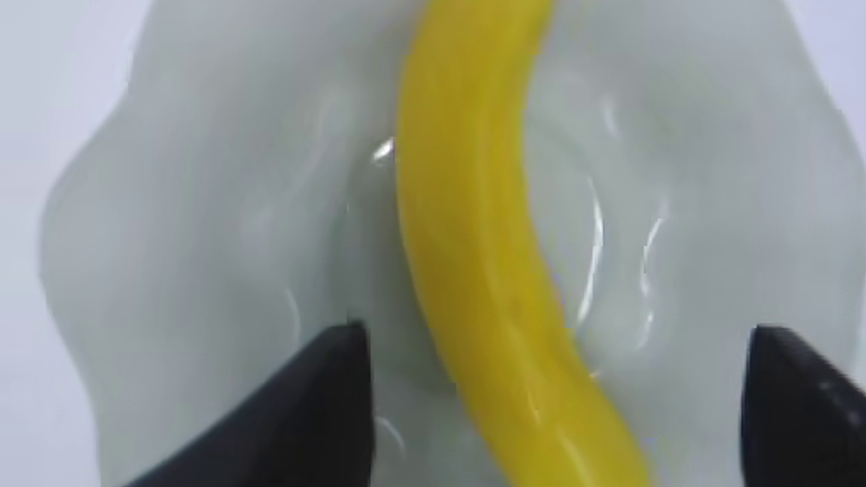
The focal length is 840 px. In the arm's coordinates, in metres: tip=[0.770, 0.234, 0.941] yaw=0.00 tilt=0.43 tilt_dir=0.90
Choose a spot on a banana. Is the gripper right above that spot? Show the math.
Banana: at (504, 243)
Where the gripper would land: (428, 268)
Offset right in the image ≈ 0.022 m
Offset up in the image ≈ 0.007 m
Image right, in the arm's axes = (cos(yaw), sin(yaw)) = (cos(0.00), sin(0.00)) = (1.000, 0.000)
Image up, in the arm's axes = (-sin(yaw), cos(yaw)) = (0.000, 1.000)
Move = offset right × image right + offset up × image up = 0.022 × (1.000, 0.000) + 0.007 × (0.000, 1.000) = (0.022, 0.007) m
New position = tip + move = (0.770, 0.234) + (0.022, 0.007) = (0.792, 0.241) m
Distance to move = √(0.022² + 0.007²) = 0.023 m
Lined up (within 0.02 m)? 0.023 ≥ 0.02, so no
